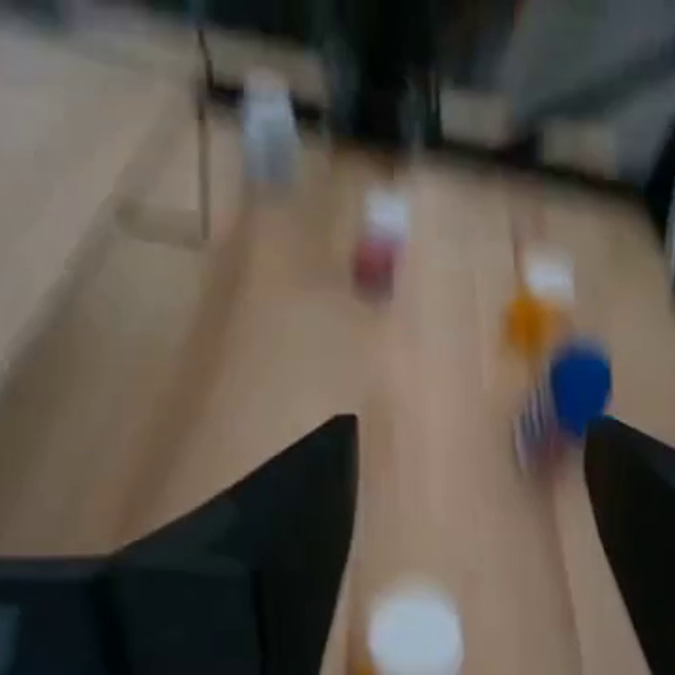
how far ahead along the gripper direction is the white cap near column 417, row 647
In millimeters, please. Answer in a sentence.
For the fingertips to be even with the white cap near column 417, row 647, the arm must advance 109 mm.
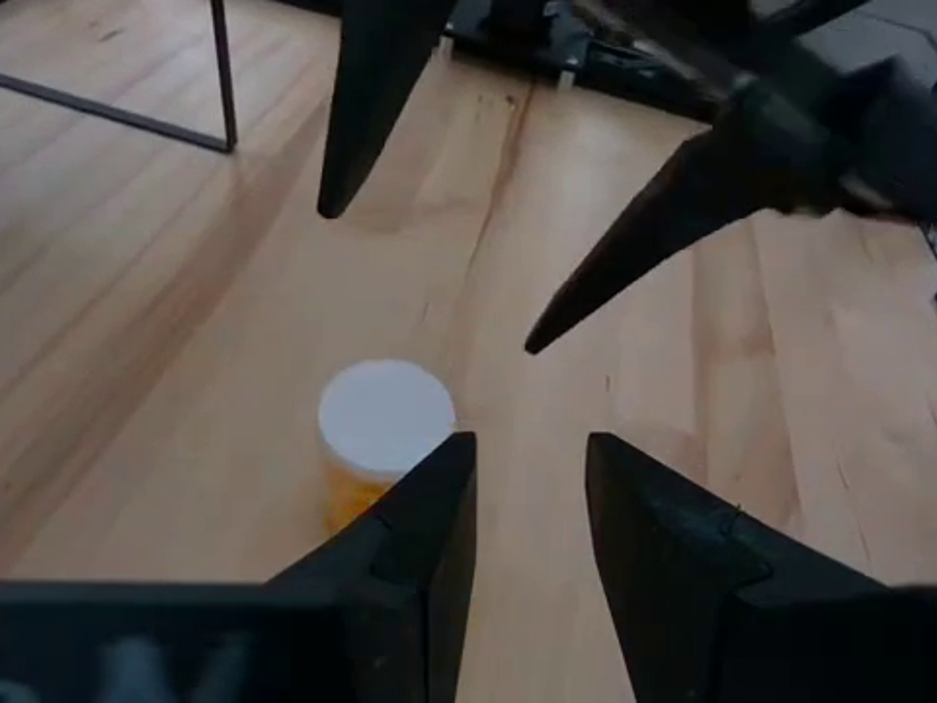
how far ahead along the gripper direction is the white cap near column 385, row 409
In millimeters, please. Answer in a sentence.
For the fingertips to be even with the white cap near column 385, row 409, the arm must advance 91 mm.
